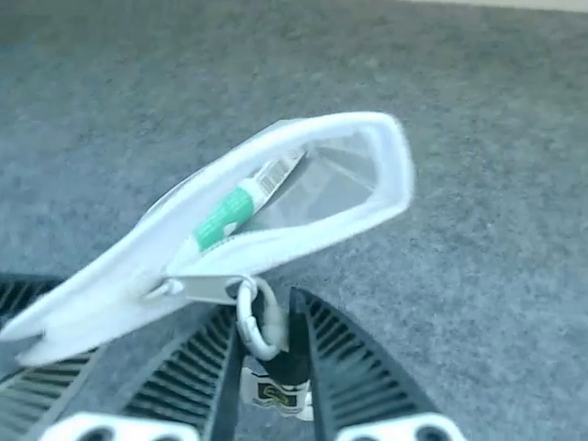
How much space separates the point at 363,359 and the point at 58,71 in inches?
16.27

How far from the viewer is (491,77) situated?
31.6 cm

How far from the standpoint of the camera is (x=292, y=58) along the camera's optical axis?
35.4 centimetres

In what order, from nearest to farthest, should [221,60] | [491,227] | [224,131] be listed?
[491,227] < [224,131] < [221,60]

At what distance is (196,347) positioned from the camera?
99 millimetres

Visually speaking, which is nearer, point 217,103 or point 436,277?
point 436,277

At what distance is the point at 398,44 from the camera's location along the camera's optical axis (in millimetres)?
348

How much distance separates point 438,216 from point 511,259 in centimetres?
4.8

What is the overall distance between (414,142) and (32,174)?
0.955ft

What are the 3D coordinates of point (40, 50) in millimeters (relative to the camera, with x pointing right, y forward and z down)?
(-259, 405, -167)

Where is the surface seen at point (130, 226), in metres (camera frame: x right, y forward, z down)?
(-0.120, 0.286, 0.004)

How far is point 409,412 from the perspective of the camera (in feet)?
0.266

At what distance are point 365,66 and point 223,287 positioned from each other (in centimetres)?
27.0

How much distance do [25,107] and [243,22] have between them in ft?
0.684

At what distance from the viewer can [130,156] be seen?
31.9 cm

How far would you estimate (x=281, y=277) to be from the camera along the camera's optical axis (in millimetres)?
252

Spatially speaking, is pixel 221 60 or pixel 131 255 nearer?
pixel 131 255

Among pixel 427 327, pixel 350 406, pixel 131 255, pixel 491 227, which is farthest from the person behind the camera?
pixel 491 227

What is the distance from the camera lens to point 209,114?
33.3 centimetres

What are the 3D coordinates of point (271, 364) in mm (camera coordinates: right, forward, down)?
(-10, 123, 43)

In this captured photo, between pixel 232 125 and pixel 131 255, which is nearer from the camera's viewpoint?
pixel 131 255

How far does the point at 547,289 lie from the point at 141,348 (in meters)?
0.231

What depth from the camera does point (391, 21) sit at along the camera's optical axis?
364mm
